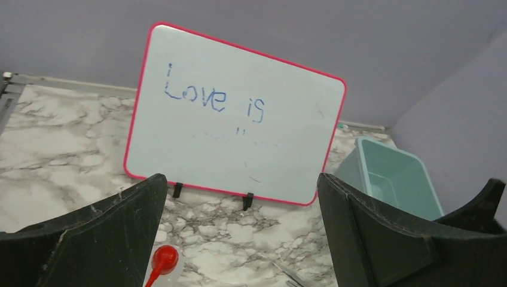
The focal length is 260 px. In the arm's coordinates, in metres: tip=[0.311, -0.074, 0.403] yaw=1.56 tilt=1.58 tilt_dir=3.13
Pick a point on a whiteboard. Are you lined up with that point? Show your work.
Whiteboard: at (235, 116)
Where the gripper would land if lowered straight down: below the image
Error right in the image ~ 0.059 m
Error up in the image ~ 0.307 m
Image right, in the arm's axes = (cos(yaw), sin(yaw)) = (cos(1.56), sin(1.56)) = (0.011, 1.000)
Image up, in the arm's axes = (-sin(yaw), cos(yaw)) = (-1.000, 0.011)
Move = error right * image right + error up * image up = 0.059 * (0.011, 1.000) + 0.307 * (-1.000, 0.011) = (-0.306, 0.062) m
Goal = tip + move = (0.311, -0.074) + (-0.306, 0.062) = (0.005, -0.012) m
Distance to move = sqrt((-0.306)**2 + 0.062**2) = 0.312 m
Lined up (within 0.02 m)? 0.312 >= 0.02, so no
